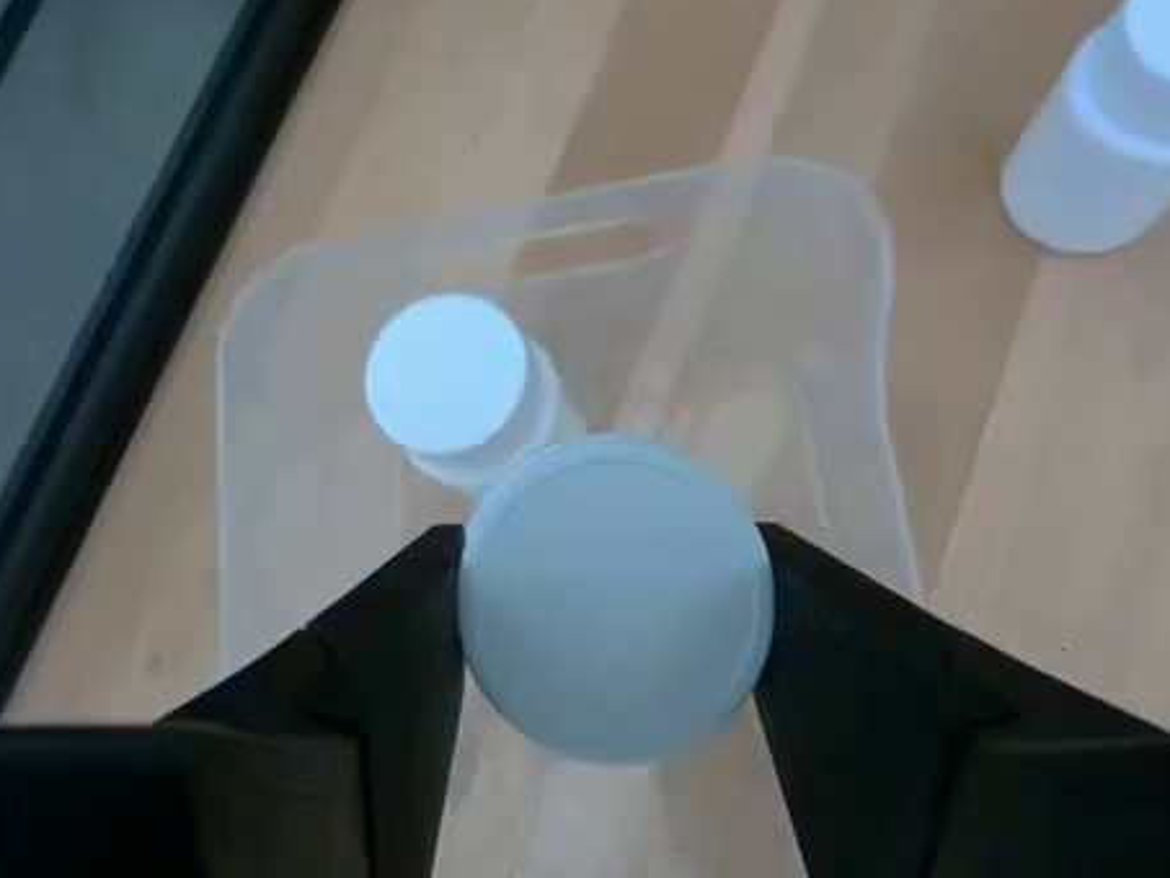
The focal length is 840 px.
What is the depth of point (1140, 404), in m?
0.21
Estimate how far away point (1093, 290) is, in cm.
22.1
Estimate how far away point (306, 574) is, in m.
0.25
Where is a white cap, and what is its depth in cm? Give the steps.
Position in the image: (613, 602)
Opposite edges: (614, 437), (614, 760)
Apparent size = 760 − 437 = 323 px
True size ≈ 3.7 cm
Depth = focal length × true size ÷ apparent size = 840 × 3.7 ÷ 323 = 9.6 cm
